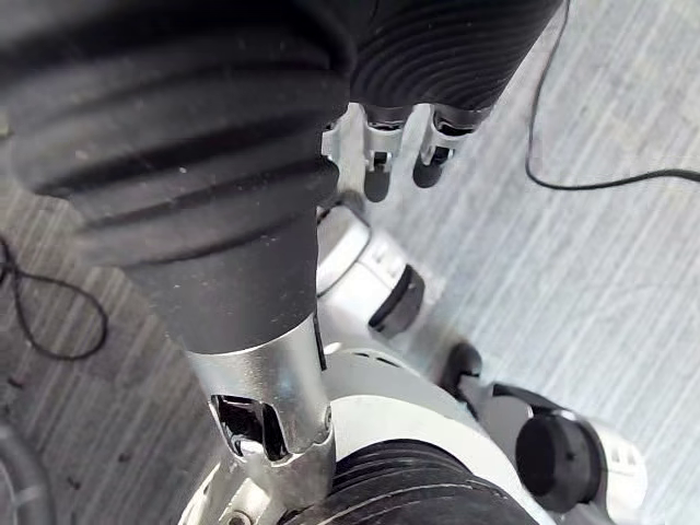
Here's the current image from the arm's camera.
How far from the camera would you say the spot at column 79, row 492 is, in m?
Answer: approximately 0.607 m
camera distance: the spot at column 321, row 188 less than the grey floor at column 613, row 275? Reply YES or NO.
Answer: YES
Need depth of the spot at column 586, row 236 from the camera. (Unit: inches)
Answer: approximately 26.7 in
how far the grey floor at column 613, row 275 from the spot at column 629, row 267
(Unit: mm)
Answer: approximately 41 mm
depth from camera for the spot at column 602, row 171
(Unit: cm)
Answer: approximately 66.6 cm
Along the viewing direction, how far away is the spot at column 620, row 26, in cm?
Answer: approximately 64.0 cm
